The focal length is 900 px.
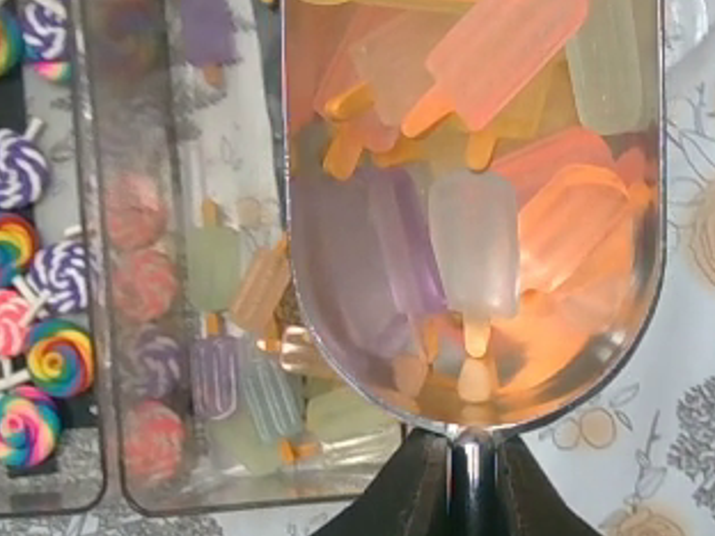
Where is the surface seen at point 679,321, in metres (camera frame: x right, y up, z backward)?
(0.102, -0.017, -0.274)

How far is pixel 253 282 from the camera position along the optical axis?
300 millimetres

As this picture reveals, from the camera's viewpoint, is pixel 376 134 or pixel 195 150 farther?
pixel 195 150

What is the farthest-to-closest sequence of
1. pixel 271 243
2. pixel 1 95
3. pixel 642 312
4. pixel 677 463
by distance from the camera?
1. pixel 1 95
2. pixel 271 243
3. pixel 677 463
4. pixel 642 312

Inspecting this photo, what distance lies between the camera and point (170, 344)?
30.6cm

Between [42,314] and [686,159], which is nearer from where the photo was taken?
[686,159]

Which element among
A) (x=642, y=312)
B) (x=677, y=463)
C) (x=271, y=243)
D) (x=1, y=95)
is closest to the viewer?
(x=642, y=312)

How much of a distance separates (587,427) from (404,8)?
0.175 metres

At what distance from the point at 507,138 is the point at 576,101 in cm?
1.2

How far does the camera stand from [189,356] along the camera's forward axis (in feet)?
1.006

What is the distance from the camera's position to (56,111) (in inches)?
12.92

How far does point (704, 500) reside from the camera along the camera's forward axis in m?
0.267

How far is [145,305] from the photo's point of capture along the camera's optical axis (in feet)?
0.987

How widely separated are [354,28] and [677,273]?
0.559 feet

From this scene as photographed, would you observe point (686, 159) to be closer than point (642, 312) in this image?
No

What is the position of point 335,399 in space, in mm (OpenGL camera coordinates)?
(-6, -42, -288)

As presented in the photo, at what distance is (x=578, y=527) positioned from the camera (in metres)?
0.096

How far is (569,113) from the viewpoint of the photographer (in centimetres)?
14.2

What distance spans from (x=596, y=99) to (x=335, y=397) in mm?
168

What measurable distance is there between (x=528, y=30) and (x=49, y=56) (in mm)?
220

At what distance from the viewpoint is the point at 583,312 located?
5.45 inches

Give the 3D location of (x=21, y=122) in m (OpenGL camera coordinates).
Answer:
(-0.114, 0.049, -0.330)

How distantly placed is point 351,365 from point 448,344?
16mm
